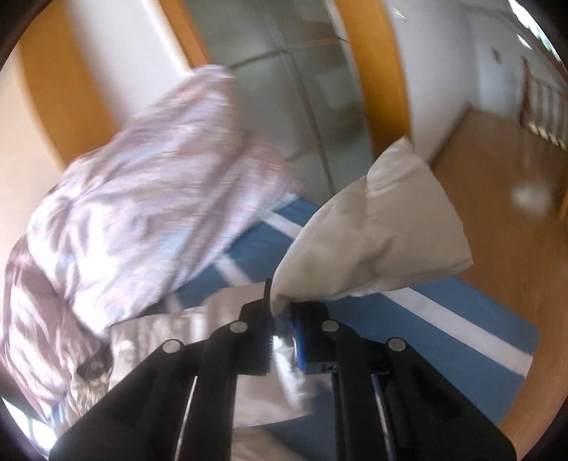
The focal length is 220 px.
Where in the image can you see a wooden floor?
[497, 198]

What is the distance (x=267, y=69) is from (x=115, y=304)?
37.06 inches

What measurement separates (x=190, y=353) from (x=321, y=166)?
1.153 m

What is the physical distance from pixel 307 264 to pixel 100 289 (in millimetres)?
414

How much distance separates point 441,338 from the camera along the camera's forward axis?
17.3 cm

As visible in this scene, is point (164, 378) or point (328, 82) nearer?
point (164, 378)

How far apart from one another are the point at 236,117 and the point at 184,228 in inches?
9.38

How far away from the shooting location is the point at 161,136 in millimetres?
316

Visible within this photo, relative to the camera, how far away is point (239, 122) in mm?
389

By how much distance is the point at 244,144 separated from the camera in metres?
0.407

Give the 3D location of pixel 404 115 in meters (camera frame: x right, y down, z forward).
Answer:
(0.648, -0.621, 0.909)

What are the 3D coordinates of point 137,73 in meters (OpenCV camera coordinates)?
(-0.321, -0.350, 0.302)

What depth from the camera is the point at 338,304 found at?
0.259 m

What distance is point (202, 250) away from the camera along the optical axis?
380mm

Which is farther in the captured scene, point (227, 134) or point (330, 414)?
point (227, 134)

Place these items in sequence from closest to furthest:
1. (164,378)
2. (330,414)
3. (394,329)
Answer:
1. (164,378)
2. (330,414)
3. (394,329)

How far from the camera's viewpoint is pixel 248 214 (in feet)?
1.351

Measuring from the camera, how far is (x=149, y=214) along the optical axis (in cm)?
31.2
